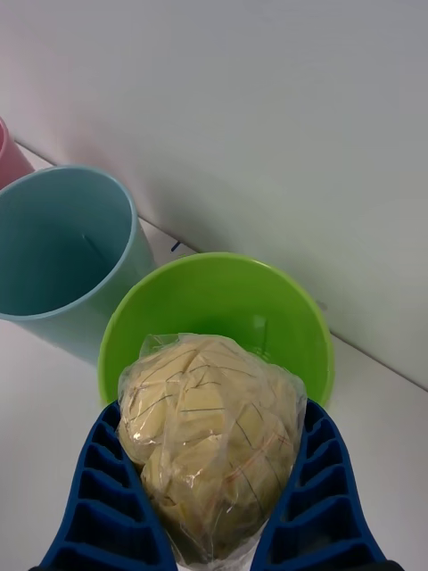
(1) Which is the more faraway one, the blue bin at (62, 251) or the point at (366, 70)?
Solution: the blue bin at (62, 251)
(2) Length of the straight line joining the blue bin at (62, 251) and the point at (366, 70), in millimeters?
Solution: 373 millimeters
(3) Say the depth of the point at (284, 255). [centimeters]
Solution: 41.2 centimeters
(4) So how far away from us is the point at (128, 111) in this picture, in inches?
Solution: 15.6 inches
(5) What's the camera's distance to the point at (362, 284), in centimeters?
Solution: 36.1 centimeters
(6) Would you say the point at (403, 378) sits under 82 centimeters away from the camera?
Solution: yes
